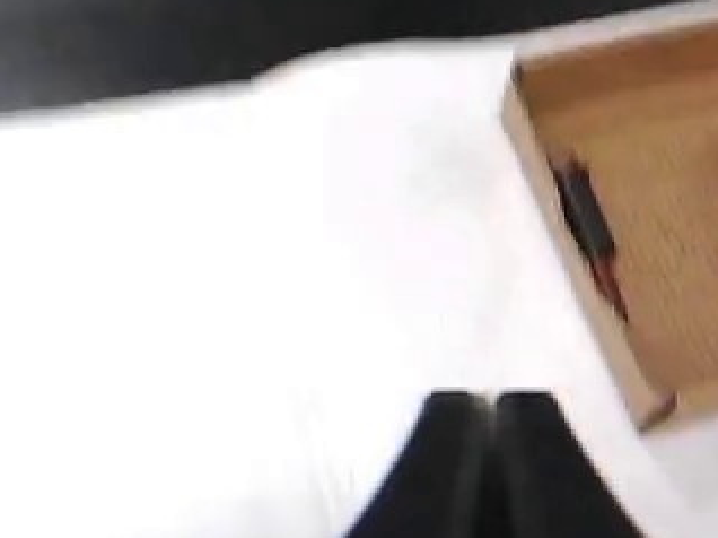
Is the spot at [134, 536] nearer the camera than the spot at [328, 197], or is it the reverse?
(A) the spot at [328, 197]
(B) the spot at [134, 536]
B
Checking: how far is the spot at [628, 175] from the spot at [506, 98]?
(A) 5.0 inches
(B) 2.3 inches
B
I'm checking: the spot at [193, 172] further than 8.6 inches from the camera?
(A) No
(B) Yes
B
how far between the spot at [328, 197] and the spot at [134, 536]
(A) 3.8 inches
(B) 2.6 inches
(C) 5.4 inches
C
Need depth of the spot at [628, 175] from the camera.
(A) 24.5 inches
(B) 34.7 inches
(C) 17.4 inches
C
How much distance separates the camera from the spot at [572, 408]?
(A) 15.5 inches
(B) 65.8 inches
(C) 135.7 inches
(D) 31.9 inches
A
